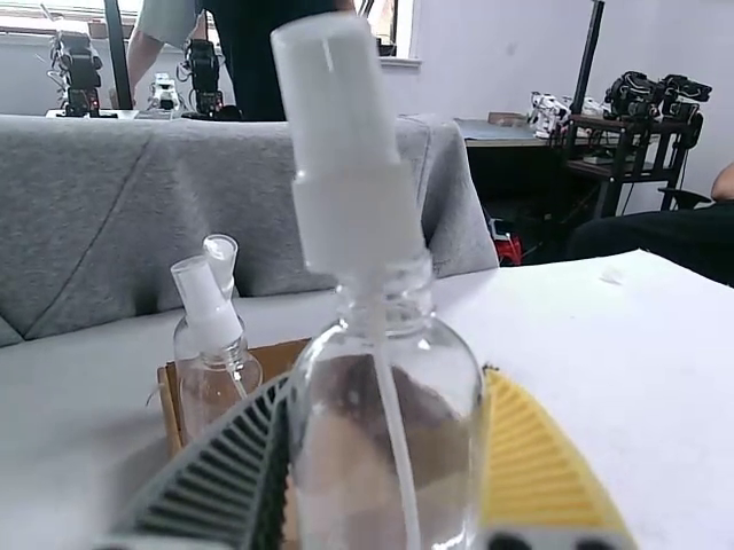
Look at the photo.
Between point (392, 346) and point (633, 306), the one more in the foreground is point (392, 346).
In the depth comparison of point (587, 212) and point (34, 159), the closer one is point (34, 159).
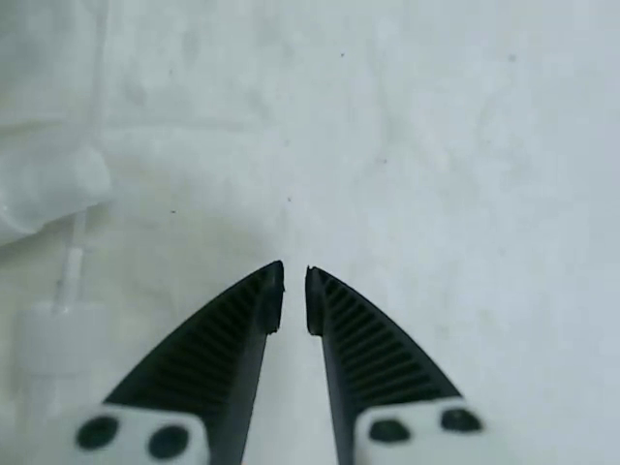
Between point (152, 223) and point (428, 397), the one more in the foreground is point (428, 397).
